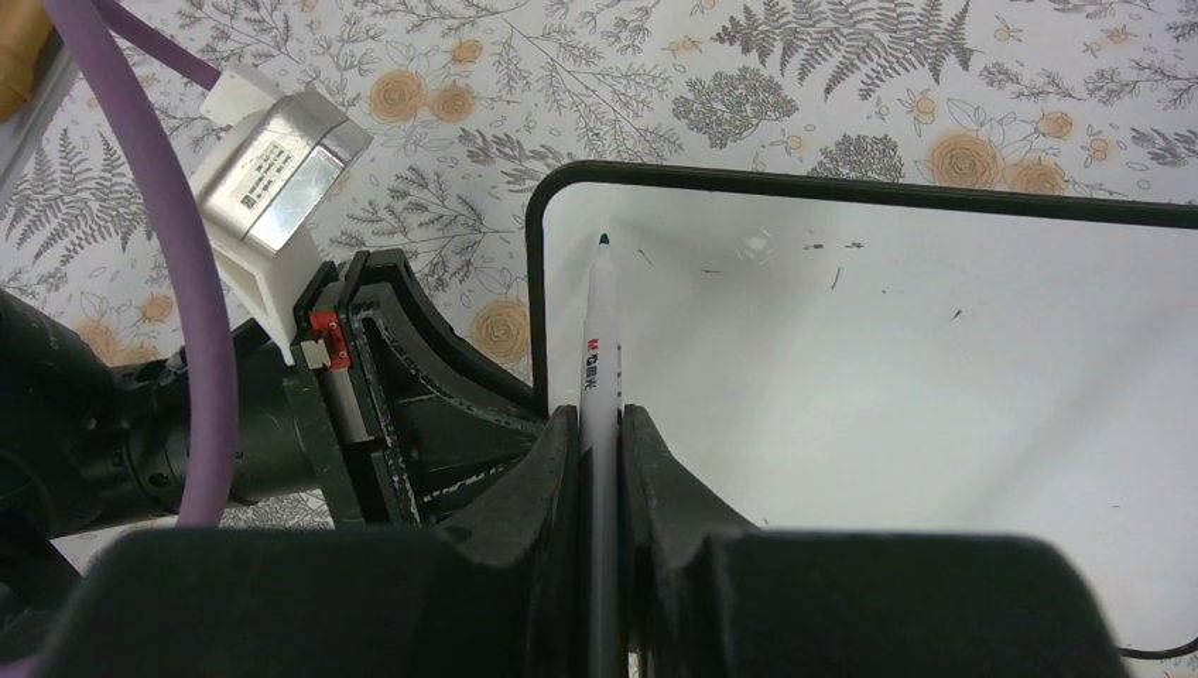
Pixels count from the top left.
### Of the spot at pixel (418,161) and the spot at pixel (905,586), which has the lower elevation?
the spot at pixel (418,161)

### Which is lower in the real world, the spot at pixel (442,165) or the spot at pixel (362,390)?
the spot at pixel (442,165)

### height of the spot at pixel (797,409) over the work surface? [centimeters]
about 11.2 cm

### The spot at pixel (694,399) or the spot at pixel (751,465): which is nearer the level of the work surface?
the spot at pixel (751,465)

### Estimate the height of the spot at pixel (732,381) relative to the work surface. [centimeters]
about 11.9 cm

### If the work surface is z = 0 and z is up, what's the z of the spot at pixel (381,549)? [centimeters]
about 30.5 cm

